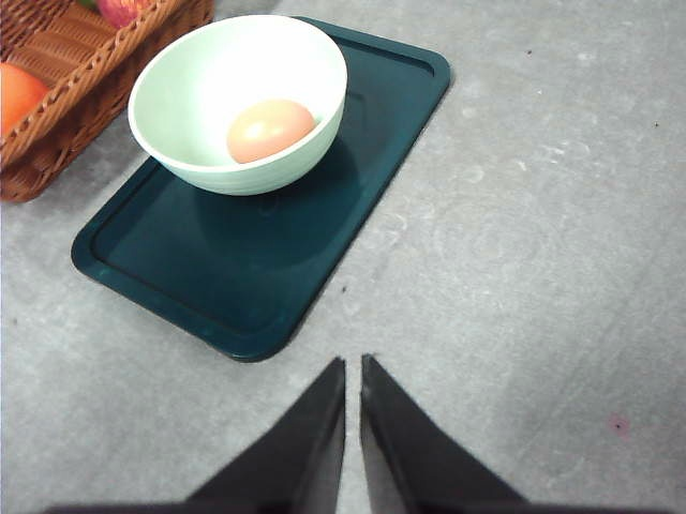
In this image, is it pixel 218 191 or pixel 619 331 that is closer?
pixel 619 331

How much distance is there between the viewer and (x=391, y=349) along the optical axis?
26.9 cm

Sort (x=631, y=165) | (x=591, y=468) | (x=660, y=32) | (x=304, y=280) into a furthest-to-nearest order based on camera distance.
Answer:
(x=660, y=32)
(x=631, y=165)
(x=304, y=280)
(x=591, y=468)

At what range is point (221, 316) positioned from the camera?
11.21 inches

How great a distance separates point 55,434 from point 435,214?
0.826 feet

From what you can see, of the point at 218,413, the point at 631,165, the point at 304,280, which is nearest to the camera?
the point at 218,413

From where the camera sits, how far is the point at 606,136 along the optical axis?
1.074ft

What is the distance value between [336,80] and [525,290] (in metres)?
0.17

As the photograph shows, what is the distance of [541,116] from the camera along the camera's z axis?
0.34m

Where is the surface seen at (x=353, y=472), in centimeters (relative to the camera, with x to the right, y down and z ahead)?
(0.0, 10.7, 24.1)

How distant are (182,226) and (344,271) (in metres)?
0.11

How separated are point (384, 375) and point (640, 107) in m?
0.32

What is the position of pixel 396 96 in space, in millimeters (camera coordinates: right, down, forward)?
(32, -118, 359)

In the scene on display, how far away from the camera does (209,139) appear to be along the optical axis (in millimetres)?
335

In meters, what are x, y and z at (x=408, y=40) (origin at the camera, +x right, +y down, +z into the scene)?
(0.046, -0.175, 0.394)

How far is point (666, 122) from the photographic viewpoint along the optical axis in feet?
1.08

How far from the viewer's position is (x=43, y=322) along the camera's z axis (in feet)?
0.98

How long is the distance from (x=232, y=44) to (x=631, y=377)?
318 millimetres

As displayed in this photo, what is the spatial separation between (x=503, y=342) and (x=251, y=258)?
0.516ft

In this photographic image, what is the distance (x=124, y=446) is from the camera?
0.26 m

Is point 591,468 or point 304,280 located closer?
point 591,468

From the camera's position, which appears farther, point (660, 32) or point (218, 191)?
point (660, 32)

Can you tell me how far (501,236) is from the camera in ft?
0.98
